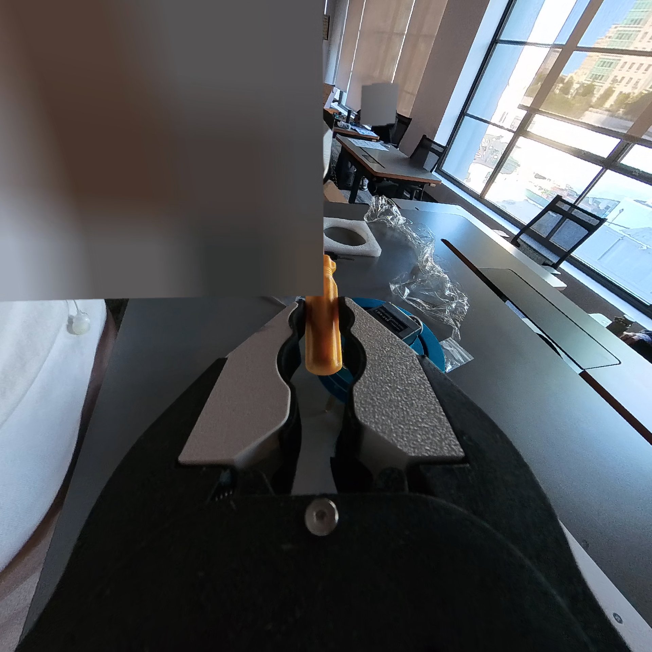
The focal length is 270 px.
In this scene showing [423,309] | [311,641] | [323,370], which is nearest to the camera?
[311,641]

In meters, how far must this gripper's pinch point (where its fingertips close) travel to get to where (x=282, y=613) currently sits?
0.126

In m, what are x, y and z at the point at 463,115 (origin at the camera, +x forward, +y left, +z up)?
(4.271, -2.150, 3.284)

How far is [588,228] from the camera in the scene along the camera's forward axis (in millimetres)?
2026

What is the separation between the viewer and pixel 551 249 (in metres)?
2.198

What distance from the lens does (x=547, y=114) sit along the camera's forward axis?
3.184 meters

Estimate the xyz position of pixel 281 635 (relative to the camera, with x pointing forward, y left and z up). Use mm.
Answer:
(38, 6, -43)

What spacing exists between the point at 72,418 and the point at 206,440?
0.240 m

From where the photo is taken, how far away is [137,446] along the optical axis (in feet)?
0.218

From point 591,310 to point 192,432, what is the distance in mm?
3532

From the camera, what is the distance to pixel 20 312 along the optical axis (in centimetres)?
19.8

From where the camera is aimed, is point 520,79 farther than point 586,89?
Yes

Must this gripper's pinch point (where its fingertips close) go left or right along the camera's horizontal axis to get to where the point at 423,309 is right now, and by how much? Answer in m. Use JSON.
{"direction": "right", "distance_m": 0.155}

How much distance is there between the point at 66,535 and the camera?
177 millimetres

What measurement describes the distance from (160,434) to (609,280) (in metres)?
3.916

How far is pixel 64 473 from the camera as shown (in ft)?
0.673

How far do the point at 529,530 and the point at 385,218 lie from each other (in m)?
0.641

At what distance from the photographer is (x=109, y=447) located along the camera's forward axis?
8.52 inches

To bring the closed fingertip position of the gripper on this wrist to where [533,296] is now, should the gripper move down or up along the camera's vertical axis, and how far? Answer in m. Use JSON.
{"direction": "up", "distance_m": 0.043}

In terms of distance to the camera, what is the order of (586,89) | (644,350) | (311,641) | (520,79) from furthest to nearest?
1. (520,79)
2. (586,89)
3. (644,350)
4. (311,641)

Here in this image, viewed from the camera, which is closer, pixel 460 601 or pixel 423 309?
pixel 460 601

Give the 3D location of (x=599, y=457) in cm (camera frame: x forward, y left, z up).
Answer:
(29.9, -29.9, -14.4)

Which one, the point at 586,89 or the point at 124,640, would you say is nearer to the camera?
the point at 124,640

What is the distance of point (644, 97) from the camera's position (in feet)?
8.117

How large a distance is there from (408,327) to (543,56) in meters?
5.053

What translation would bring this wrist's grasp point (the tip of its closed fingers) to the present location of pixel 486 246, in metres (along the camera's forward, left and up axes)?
(0.512, -0.391, 0.181)

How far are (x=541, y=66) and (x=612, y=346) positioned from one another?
4.627 m
